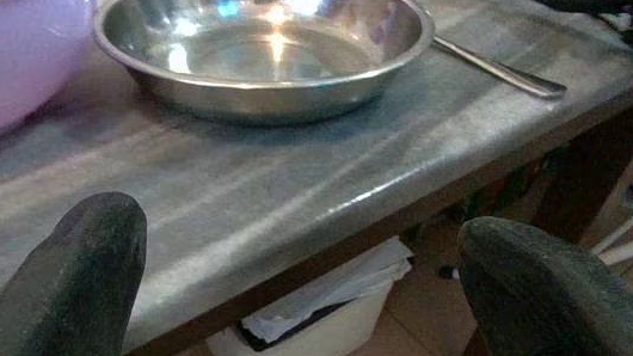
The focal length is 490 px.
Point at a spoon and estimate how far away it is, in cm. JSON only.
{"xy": [536, 86], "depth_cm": 24.5}
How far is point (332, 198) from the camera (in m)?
0.181
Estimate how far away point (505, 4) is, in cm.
33.8
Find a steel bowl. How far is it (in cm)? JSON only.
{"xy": [263, 47], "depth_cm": 26.5}
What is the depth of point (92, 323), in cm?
7.2
